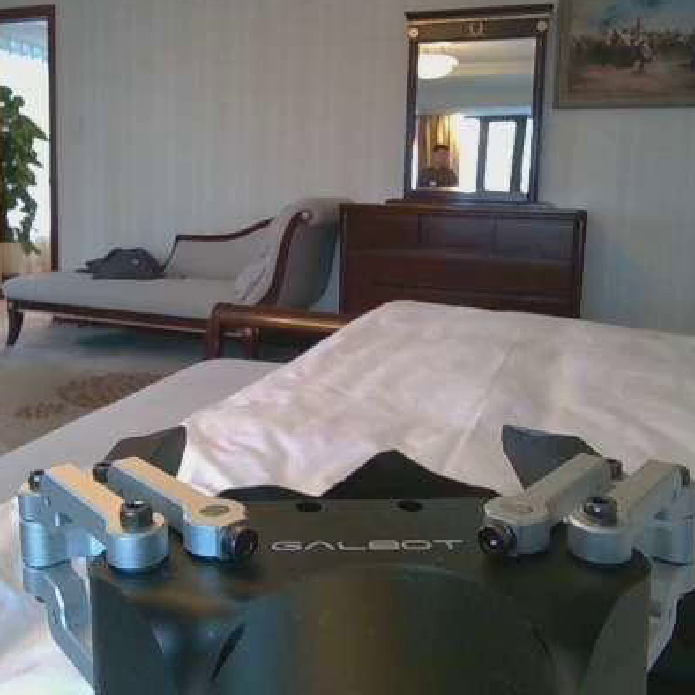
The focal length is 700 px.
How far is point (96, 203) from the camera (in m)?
4.333
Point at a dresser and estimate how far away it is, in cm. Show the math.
Position in the image: (475, 254)
Edges: (340, 256), (582, 260)
Size in the image = √((582 - 340)² + (260 - 256)²) = 242 px
Actual size ≈ 110.4 cm
Depth = focal length · actual size / size in the image = 700 · 110.4 / 242 = 319.3 cm
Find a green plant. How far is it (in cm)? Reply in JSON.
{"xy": [16, 134], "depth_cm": 528.5}
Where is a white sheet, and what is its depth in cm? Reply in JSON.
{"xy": [424, 381], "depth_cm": 113.0}
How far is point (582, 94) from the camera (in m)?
3.357
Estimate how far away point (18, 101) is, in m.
5.107
